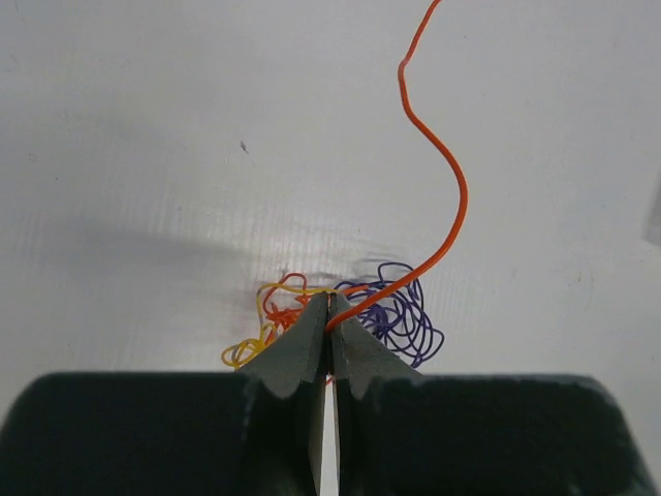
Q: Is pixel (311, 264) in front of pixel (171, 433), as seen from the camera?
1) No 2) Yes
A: 1
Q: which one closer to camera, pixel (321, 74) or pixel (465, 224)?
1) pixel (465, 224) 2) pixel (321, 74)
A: 2
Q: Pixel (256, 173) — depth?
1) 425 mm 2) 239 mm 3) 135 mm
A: 2
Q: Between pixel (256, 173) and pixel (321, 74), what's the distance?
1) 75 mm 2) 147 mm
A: 1
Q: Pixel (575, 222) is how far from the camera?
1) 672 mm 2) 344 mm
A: 2
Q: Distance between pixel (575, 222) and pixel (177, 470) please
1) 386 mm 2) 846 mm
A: 1
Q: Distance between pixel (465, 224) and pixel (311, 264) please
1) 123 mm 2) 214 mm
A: 1
